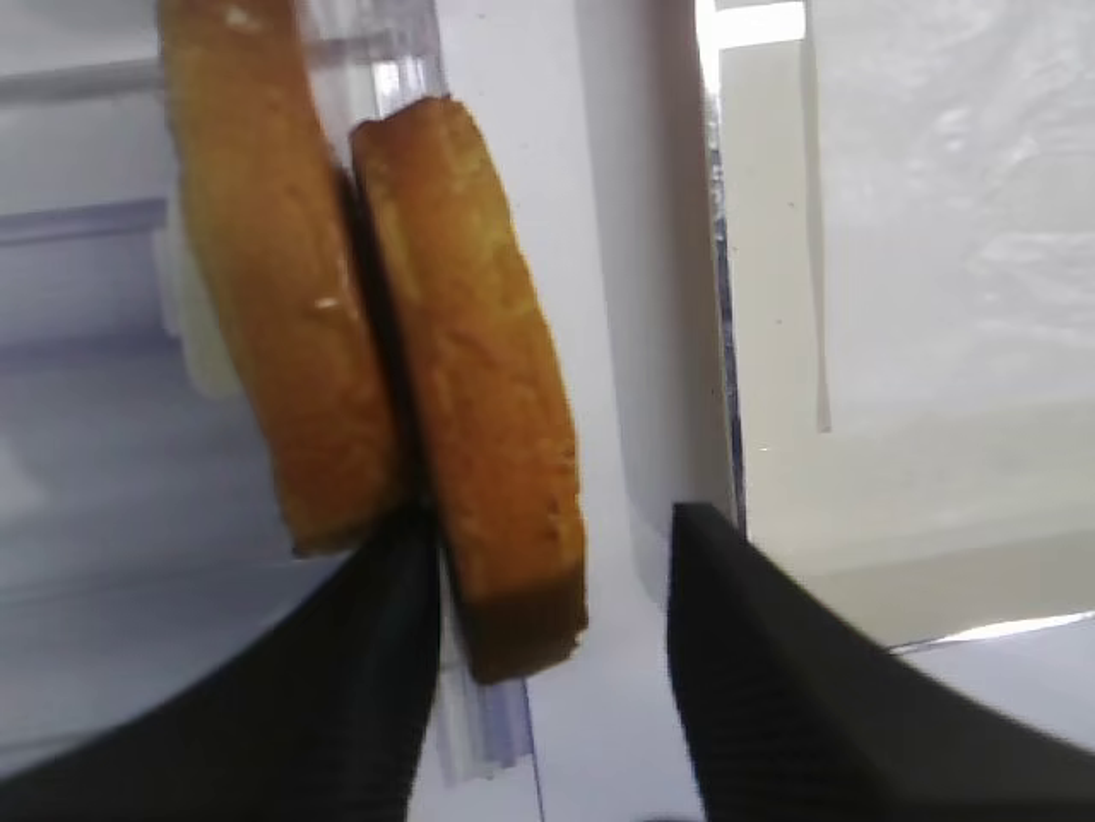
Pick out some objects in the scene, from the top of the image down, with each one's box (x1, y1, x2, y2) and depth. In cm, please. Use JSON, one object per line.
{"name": "clear plastic container", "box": [0, 0, 530, 779], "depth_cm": 20.4}
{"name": "clear plastic container", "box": [712, 0, 1095, 646], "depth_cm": 21.0}

